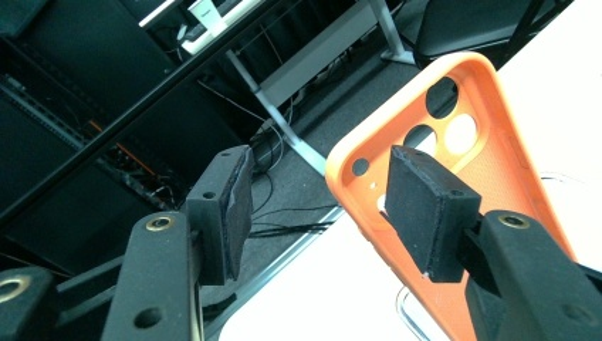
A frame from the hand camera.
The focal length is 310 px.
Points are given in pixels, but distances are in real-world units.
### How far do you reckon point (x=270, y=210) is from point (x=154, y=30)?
0.91 m

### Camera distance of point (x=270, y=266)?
1.23 m

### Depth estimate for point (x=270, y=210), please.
1.43 m

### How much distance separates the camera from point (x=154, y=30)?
1.25 m

